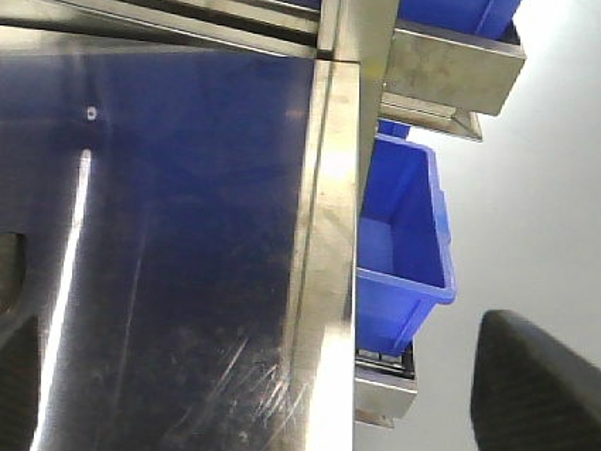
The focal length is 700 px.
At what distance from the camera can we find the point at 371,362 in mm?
1106

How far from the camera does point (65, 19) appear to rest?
0.626 metres

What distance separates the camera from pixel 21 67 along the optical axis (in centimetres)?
57.3

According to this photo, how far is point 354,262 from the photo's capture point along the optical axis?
44.5 cm

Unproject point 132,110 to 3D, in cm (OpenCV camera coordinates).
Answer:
(-13.3, -9.1, 54.2)

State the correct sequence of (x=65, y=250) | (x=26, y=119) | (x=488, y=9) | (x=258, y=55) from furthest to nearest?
(x=488, y=9) → (x=258, y=55) → (x=26, y=119) → (x=65, y=250)

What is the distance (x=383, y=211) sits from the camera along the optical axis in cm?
135.6

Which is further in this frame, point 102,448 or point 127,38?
point 127,38

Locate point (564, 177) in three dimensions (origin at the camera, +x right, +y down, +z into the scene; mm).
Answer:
(660, -123, 1800)

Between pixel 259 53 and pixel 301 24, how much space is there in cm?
6.0

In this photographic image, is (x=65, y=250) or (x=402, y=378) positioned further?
(x=402, y=378)

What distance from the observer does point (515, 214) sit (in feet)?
5.511

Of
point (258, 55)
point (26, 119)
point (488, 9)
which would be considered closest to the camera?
point (26, 119)

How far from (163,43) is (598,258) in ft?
4.129

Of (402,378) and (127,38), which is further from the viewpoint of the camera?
(402,378)

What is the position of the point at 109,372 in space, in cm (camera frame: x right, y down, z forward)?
(-10.0, 7.7, 36.8)

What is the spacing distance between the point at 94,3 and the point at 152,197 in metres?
0.260

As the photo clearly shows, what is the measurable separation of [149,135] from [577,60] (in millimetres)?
2034

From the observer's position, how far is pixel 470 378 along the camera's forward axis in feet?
4.355

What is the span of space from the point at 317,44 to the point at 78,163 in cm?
25.1

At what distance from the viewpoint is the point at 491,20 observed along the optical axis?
2.259 ft

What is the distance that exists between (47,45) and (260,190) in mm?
263

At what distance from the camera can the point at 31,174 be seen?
47.4 cm
